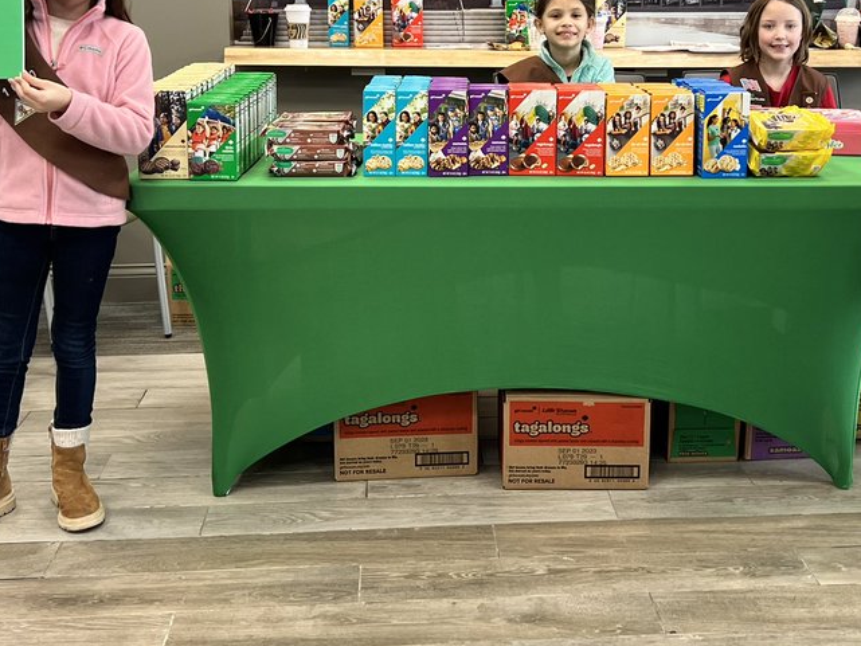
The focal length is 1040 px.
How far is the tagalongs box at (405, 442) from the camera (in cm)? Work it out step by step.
Edges: (332, 441), (478, 434)
True size ≈ 39.7 cm
Size in pixels = sqrt((478 - 332)^2 + (441 - 434)^2) = 146 px
Distance = focal length * true size / size in pixels = 1040 * 39.7 / 146 = 282.8 cm
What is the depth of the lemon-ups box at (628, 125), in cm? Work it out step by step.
Edges: (628, 84), (626, 177)
True size ≈ 22.6 cm
Size in pixels = sqrt((628 - 626)^2 + (177 - 84)^2) = 93 px
Distance = focal length * true size / size in pixels = 1040 * 22.6 / 93 = 252.7 cm
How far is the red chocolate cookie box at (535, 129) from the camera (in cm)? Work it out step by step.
Edges: (532, 84), (532, 175)
True size ≈ 22.2 cm
Size in pixels = 175 - 84 = 91 px
Distance = focal length * true size / size in pixels = 1040 * 22.2 / 91 = 253.7 cm
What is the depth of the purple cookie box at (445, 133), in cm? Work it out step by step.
Edges: (449, 77), (448, 177)
True size ≈ 24.0 cm
Size in pixels = sqrt((449 - 448)^2 + (177 - 77)^2) = 100 px
Distance = focal length * true size / size in pixels = 1040 * 24.0 / 100 = 249.6 cm
